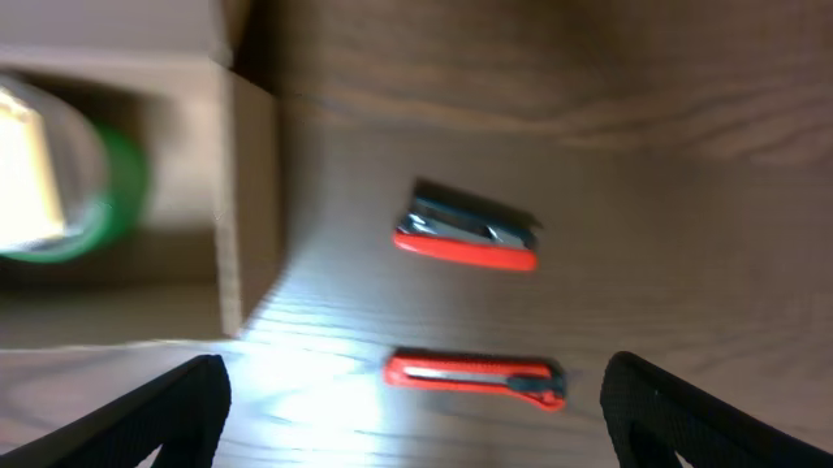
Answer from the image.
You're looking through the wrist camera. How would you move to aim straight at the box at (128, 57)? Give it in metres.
Left 0.129 meters, then up 0.065 meters.
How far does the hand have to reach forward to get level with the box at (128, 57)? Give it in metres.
0.131 meters.
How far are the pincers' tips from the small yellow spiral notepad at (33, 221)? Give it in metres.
0.212 meters.
